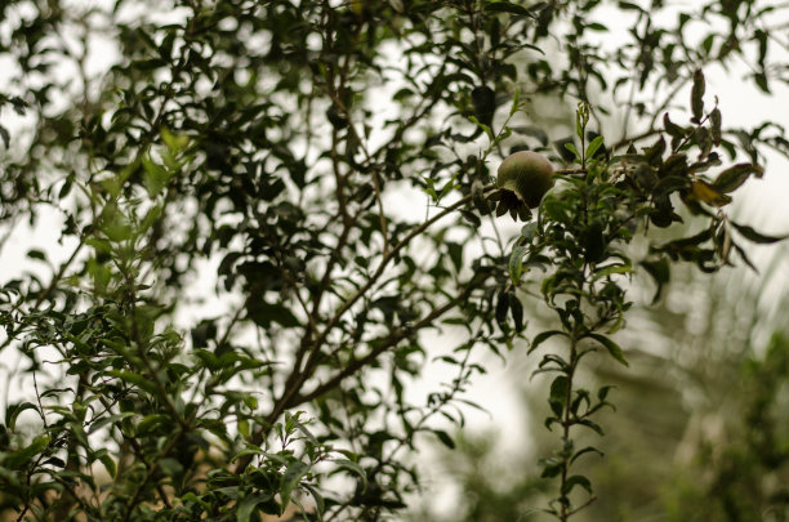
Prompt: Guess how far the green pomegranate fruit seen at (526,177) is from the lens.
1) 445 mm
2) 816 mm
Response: 2

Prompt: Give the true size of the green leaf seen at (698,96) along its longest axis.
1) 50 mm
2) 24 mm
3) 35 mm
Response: 1

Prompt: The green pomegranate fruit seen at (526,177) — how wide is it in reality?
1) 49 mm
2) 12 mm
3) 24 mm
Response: 1

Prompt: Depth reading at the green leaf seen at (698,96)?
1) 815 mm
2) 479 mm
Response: 1

